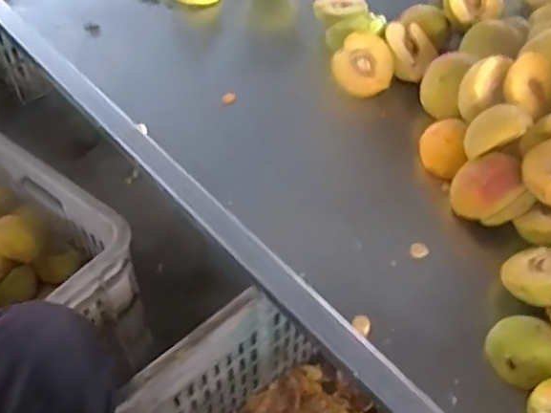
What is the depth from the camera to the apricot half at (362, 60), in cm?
62.5
